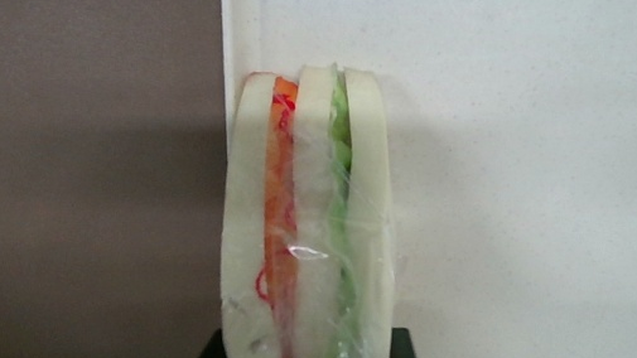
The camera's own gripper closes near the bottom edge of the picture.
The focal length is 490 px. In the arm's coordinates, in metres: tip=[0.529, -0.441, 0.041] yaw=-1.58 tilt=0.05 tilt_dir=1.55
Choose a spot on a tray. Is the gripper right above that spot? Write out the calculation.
Tray: at (568, 39)
Going straight down, the gripper lands at: (340, 344)
Error right in the image ≈ 0.080 m
Error up in the image ≈ 0.102 m
Image right, in the arm's axes = (cos(yaw), sin(yaw)) = (cos(-1.58), sin(-1.58)) = (-0.009, -1.000)
Image up, in the arm's axes = (-sin(yaw), cos(yaw)) = (1.000, -0.009)
Move = error right × image right + error up × image up = 0.080 × (-0.009, -1.000) + 0.102 × (1.000, -0.009) = (0.101, -0.081) m
Target = tip + move = (0.529, -0.441) + (0.101, -0.081) = (0.630, -0.522) m
Distance to move = √(0.101² + (-0.081)²) = 0.129 m
Lined up (within 0.02 m)? 0.129 ≥ 0.02, so no
